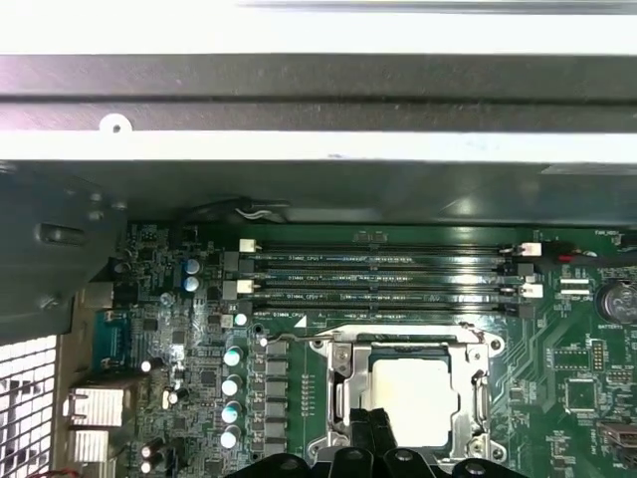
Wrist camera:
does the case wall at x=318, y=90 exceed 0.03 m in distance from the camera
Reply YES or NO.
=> YES
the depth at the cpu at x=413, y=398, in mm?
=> approx. 199 mm
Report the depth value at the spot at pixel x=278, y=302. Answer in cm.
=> approx. 21.0 cm
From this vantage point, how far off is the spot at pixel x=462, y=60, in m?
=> approx. 0.065 m
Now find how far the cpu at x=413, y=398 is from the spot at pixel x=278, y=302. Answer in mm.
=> approx. 85 mm
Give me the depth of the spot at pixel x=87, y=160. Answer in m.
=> approx. 0.069 m
